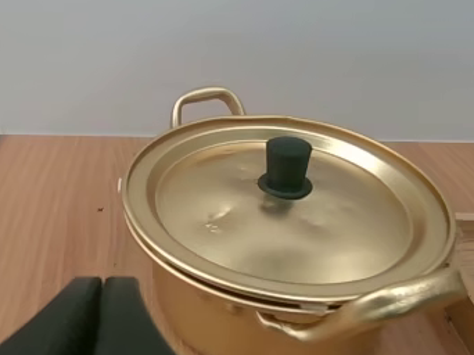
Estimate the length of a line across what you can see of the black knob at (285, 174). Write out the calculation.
Real size: about 3.3 cm
Edge pixels: (285, 136), (285, 200)
Apparent size = 200 - 136 = 64 px
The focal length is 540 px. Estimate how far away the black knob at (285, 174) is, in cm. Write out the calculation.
Distance from the camera = focal length * real size / apparent size = 540 * 3.3 / 64 = 27.8 cm
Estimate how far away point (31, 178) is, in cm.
43.8
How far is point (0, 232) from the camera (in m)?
0.377
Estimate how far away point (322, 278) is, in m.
0.236
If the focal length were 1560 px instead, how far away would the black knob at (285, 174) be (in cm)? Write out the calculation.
Distance from the camera = focal length * real size / apparent size = 1560 * 3.3 / 64 = 80.4 cm
